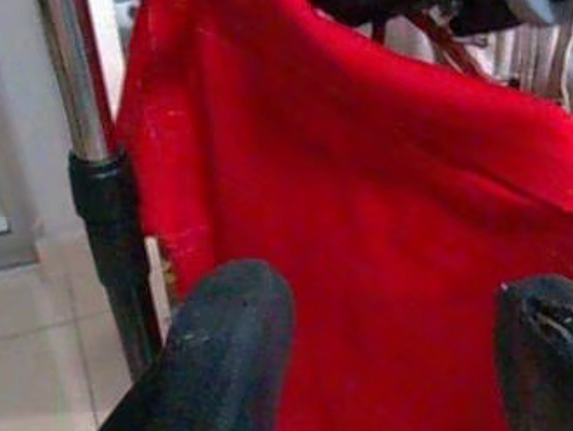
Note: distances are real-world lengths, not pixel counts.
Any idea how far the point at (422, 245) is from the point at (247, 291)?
27.2 cm

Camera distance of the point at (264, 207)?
42.0 cm

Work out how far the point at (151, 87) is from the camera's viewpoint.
44.8 cm

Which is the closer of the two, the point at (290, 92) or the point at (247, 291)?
the point at (247, 291)

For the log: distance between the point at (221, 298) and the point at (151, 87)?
38.2 cm

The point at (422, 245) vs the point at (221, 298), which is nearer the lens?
the point at (221, 298)

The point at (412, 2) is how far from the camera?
30.6 cm

